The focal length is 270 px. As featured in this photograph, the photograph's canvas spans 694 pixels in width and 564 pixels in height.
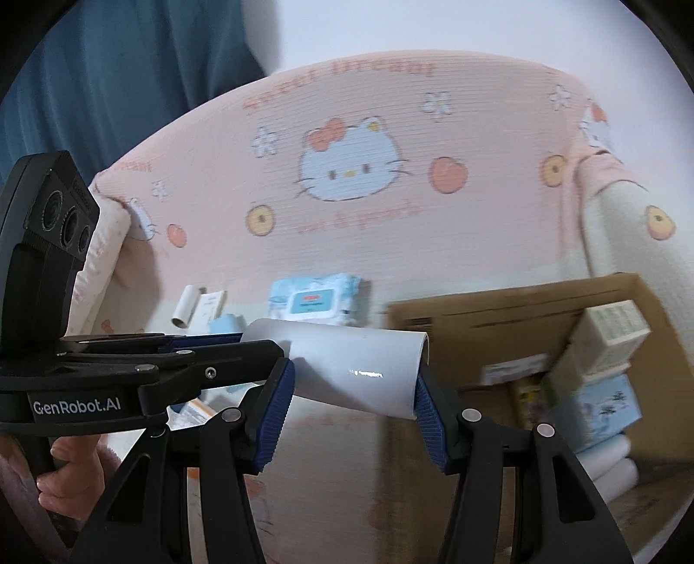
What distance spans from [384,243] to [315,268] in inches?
5.76

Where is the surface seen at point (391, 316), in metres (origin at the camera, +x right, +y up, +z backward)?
(0.038, -0.021, -0.220)

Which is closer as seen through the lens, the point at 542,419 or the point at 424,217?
the point at 542,419

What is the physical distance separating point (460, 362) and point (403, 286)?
220 mm

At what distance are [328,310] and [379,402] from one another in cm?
33.6

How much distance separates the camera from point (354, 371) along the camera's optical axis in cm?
11.4

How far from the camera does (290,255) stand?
51.6 cm

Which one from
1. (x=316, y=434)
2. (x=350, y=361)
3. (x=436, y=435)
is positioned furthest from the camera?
(x=316, y=434)

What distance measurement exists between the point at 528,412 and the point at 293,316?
39.1cm

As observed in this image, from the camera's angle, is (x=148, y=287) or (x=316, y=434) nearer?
(x=316, y=434)

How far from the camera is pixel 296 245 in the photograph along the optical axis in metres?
0.503

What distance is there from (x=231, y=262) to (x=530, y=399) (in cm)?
59.8

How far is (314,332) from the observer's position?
5.19 inches

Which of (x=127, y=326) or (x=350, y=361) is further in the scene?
(x=127, y=326)

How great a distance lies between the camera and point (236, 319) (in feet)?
1.734

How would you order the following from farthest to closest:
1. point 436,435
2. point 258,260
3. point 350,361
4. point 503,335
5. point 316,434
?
point 258,260 → point 316,434 → point 503,335 → point 350,361 → point 436,435

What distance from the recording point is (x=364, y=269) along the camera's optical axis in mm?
471

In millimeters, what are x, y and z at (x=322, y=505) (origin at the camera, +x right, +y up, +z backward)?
(-30, -275, -260)

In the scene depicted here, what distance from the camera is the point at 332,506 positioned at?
257mm

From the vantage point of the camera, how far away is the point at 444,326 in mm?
217

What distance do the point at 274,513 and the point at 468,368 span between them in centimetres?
31.2

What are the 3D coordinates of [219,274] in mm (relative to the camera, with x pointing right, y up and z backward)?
(-294, 39, -572)

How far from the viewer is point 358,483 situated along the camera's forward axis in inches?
10.90
